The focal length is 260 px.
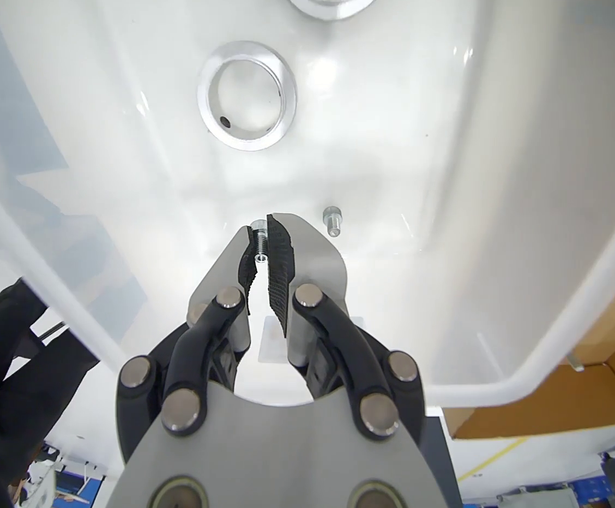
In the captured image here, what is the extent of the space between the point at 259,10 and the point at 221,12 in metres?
0.02

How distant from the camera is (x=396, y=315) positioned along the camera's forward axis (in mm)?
216

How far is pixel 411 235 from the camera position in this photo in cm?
18.9

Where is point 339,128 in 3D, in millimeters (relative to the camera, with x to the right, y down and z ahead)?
(17, -69, 141)

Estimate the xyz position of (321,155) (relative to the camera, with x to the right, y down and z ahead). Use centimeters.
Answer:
(0.7, -5.7, 15.1)

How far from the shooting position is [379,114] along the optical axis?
0.448 ft

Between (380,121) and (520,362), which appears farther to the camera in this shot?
(380,121)

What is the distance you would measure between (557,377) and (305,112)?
37.5 cm

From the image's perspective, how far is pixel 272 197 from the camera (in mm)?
170

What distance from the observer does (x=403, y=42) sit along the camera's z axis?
0.12 m

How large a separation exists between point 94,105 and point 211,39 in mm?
72

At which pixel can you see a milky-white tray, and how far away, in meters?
(494, 171), 0.147 meters

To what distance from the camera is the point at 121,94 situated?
0.13 meters

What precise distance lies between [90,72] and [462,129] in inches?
7.82

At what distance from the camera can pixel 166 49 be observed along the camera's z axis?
4.52 inches

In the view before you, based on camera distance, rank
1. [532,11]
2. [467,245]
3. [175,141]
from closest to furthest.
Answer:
[532,11] → [175,141] → [467,245]

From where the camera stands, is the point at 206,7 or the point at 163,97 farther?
the point at 163,97

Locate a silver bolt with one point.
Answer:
(260, 238)

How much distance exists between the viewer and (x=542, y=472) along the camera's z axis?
3.41 metres
